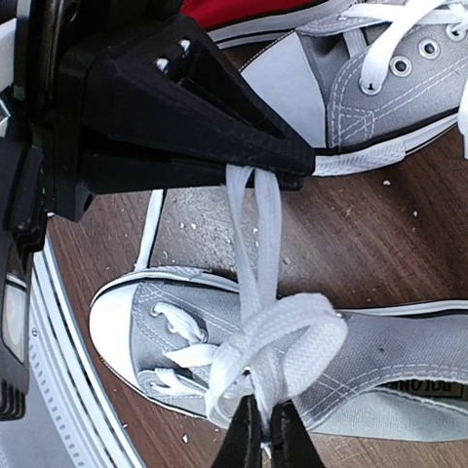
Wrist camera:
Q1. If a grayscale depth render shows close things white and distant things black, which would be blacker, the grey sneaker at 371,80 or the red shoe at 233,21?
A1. the red shoe

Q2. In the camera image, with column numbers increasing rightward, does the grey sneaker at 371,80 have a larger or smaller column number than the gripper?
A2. larger

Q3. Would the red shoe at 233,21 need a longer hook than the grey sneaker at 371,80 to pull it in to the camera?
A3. yes

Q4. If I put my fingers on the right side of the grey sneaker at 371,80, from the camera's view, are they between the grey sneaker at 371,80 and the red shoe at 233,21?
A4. no

